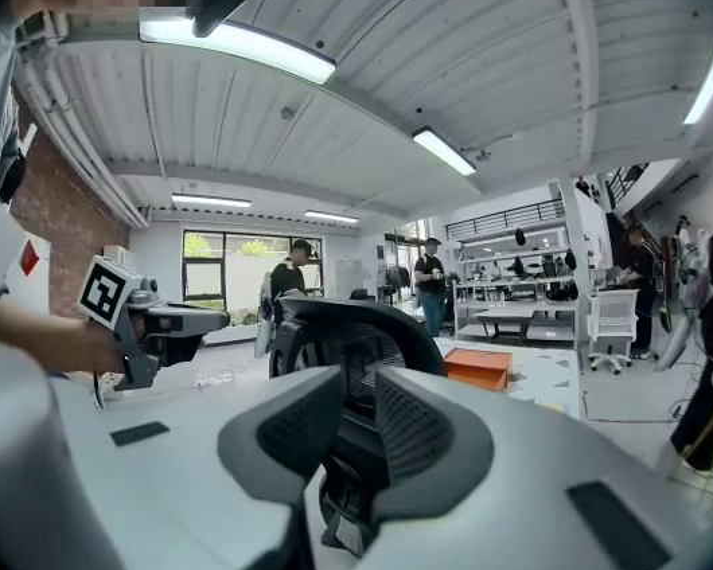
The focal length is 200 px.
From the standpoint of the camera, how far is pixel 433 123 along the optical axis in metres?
1.785

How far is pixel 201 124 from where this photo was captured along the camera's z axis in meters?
1.454

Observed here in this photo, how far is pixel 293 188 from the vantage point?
3113 millimetres

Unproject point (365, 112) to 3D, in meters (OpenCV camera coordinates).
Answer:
(0.067, -1.506, 1.428)

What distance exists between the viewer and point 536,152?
2.015 meters

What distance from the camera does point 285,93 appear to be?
4.377ft

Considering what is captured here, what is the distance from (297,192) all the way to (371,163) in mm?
1332

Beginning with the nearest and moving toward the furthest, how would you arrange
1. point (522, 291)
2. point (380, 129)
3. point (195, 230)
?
point (380, 129) < point (522, 291) < point (195, 230)

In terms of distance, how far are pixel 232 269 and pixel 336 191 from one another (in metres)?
3.052

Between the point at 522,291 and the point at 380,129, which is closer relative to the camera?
the point at 380,129

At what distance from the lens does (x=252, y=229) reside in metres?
4.634

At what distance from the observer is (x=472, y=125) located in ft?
5.744

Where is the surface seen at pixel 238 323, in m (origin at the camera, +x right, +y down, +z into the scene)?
(-2.810, 0.940, 4.486)

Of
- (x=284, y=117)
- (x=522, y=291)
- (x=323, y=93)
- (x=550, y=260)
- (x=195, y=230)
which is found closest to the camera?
(x=323, y=93)

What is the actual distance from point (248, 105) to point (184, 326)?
226.4 cm

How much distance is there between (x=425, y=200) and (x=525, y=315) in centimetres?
317.6

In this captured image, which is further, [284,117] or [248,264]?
[248,264]

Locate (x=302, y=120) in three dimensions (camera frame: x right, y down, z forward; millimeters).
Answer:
(-585, -1712, 1716)

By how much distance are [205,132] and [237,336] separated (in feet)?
13.517

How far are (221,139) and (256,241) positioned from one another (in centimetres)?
313.1

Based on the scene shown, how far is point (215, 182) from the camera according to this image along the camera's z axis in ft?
7.749

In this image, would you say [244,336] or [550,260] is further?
[244,336]

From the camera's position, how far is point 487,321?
7.325 ft
